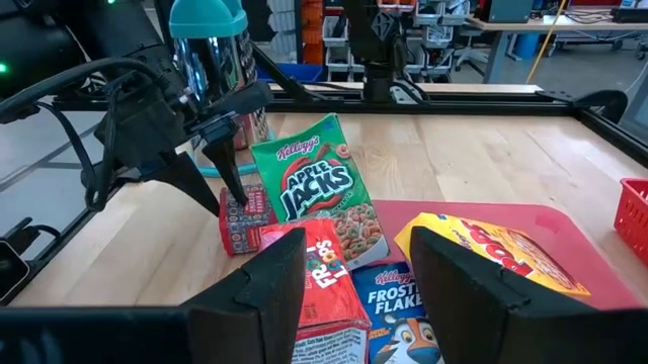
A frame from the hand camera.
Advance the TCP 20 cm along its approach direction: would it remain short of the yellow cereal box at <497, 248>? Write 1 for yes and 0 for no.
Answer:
0
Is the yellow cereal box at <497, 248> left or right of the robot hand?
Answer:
My answer: right.
